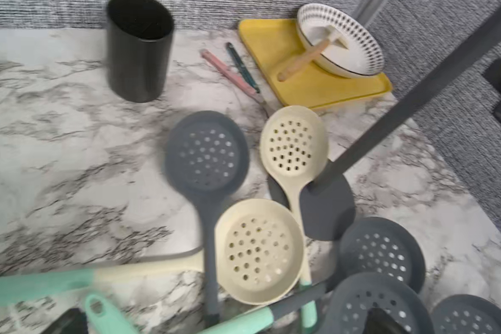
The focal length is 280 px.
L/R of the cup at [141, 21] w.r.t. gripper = Left.
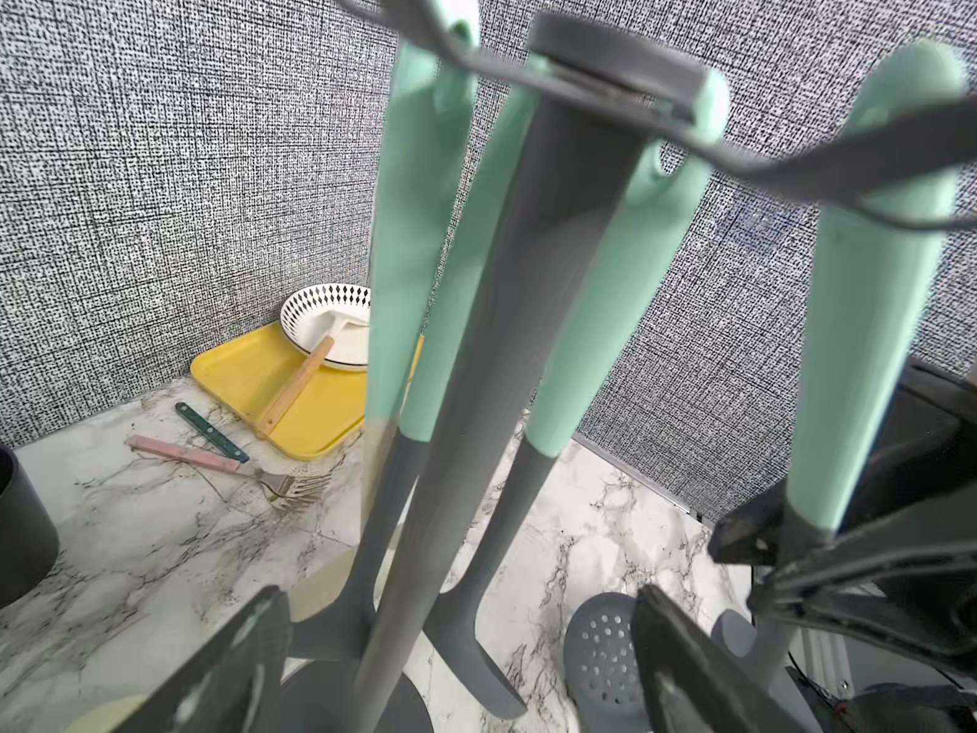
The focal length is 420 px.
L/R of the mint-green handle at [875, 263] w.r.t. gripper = Right.
